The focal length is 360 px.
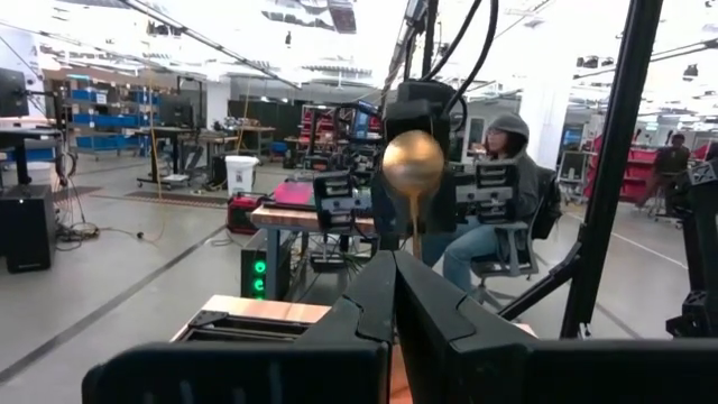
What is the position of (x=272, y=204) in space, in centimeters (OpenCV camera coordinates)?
(-46.4, -0.1, 189.0)

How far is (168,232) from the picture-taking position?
390.5cm

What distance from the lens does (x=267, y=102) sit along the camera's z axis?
17.926 feet

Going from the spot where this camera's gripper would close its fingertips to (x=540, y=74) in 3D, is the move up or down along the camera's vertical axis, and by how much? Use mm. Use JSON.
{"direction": "up", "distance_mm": 1722}

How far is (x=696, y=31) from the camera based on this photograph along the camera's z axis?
4179 millimetres

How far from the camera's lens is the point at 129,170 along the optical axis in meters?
6.08

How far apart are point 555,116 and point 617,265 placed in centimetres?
201.3

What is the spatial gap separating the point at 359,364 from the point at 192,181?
20.654 feet

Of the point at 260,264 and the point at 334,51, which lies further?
the point at 334,51

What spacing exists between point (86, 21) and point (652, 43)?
639.3 centimetres

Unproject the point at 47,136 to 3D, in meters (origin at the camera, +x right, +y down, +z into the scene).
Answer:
(-3.113, -0.680, 3.564)

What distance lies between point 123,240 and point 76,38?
10.745ft

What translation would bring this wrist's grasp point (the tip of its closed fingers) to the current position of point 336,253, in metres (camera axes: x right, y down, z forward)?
(-0.217, 0.376, 2.877)

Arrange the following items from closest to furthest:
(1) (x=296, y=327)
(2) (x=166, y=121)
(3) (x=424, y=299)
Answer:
(3) (x=424, y=299) → (1) (x=296, y=327) → (2) (x=166, y=121)

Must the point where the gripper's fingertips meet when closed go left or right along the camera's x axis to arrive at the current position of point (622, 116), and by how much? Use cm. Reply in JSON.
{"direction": "right", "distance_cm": 41.8}

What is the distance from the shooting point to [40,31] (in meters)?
4.75

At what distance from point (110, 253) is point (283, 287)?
2025 mm

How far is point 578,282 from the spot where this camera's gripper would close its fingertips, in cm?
67.6

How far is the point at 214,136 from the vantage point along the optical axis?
17.730ft

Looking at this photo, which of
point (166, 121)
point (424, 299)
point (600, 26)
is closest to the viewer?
point (424, 299)

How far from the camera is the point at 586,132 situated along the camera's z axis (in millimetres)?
5286

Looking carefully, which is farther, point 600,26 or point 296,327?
point 600,26

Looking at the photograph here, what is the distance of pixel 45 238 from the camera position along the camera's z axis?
2.87 m

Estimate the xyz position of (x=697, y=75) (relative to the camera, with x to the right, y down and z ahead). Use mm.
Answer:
(4385, -1685, 4694)

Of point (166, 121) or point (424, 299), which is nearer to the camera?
point (424, 299)

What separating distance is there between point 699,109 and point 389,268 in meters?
6.72

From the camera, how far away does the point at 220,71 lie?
5312 mm
